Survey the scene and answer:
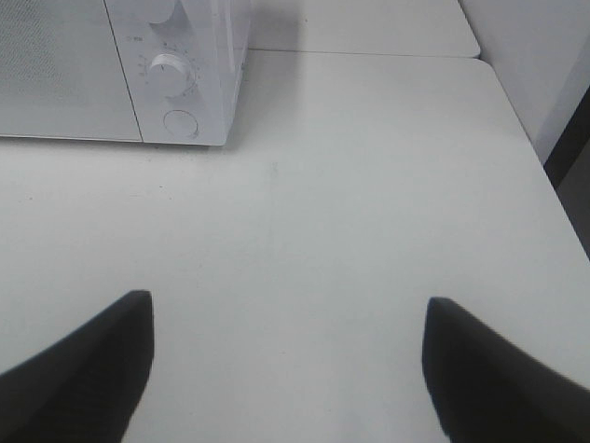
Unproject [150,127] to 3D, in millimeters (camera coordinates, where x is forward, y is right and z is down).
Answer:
(484, -150, -98)

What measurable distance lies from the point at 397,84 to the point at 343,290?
0.324m

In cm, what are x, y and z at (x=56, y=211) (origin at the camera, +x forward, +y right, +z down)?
(45.9, -23.3, -1.0)

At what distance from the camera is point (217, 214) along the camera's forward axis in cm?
45.9

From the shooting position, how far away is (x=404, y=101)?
0.581 m

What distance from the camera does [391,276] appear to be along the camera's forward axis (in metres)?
0.414

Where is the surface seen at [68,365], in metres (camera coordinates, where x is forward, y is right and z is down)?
(0.084, -0.040, 0.025)

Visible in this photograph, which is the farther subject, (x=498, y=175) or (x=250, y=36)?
(x=250, y=36)

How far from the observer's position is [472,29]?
71.3cm

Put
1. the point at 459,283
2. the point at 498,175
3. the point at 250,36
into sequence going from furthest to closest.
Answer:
the point at 250,36
the point at 498,175
the point at 459,283

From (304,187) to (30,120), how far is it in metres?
0.289

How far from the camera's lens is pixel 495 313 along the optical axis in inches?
15.44

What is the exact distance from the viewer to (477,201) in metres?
0.473

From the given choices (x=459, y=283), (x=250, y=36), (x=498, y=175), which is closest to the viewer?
(x=459, y=283)

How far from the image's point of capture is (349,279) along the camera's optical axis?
412mm

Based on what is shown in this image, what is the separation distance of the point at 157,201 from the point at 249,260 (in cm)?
12.0

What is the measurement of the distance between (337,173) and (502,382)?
421 millimetres

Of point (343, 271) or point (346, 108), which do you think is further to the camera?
point (346, 108)

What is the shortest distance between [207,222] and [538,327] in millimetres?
302

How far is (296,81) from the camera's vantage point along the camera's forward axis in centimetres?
60.6

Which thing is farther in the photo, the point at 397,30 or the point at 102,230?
the point at 397,30

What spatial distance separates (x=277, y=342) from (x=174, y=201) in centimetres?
18.4

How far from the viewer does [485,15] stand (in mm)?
666
